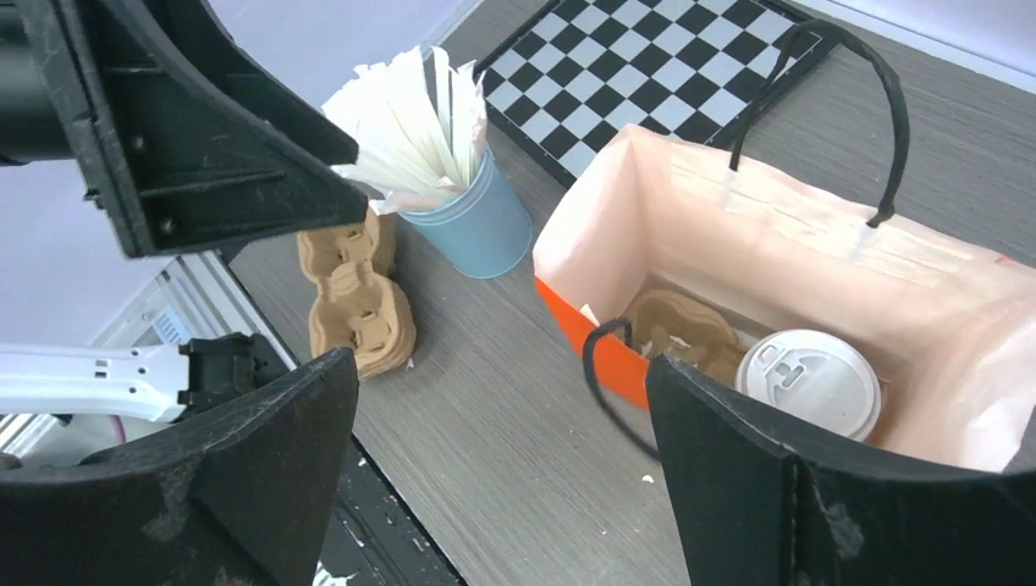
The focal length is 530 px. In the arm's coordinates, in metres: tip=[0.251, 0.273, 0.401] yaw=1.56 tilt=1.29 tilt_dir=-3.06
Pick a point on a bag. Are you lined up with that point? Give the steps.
Bag: pixel (681, 219)
Where the gripper would land if lowered straight down: (628, 474)
Gap right in the picture ~ 0.066 m
Gap up in the picture ~ 0.151 m
Picture right, in the arm's axes = (cos(yaw), sin(yaw)) = (cos(1.56), sin(1.56)) = (0.011, 1.000)
Picture up, in the arm's axes = (-sin(yaw), cos(yaw)) = (-1.000, 0.011)
Move = gap right * picture right + gap up * picture up = 0.066 * (0.011, 1.000) + 0.151 * (-1.000, 0.011) = (-0.150, 0.068) m
New position = tip + move = (0.251, 0.273) + (-0.150, 0.068) = (0.101, 0.341) m
Distance to move = sqrt((-0.150)**2 + 0.068**2) = 0.165 m
Lined up (within 0.02 m)? 0.165 >= 0.02, so no
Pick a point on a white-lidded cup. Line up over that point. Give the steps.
White-lidded cup: pixel (804, 372)
Where the gripper would land if lowered straight down: (628, 474)
Gap right in the picture ~ 0.136 m
Gap up in the picture ~ 0.053 m
Picture right, in the arm's axes = (cos(yaw), sin(yaw)) = (cos(1.56), sin(1.56)) = (0.011, 1.000)
Picture up, in the arm's axes = (-sin(yaw), cos(yaw)) = (-1.000, 0.011)
Move = gap right * picture right + gap up * picture up = 0.136 * (0.011, 1.000) + 0.053 * (-1.000, 0.011) = (-0.052, 0.137) m
New position = tip + move = (0.251, 0.273) + (-0.052, 0.137) = (0.199, 0.410) m
Distance to move = sqrt((-0.052)**2 + 0.137**2) = 0.147 m
Already lined up (within 0.02 m)? 0.147 >= 0.02, so no
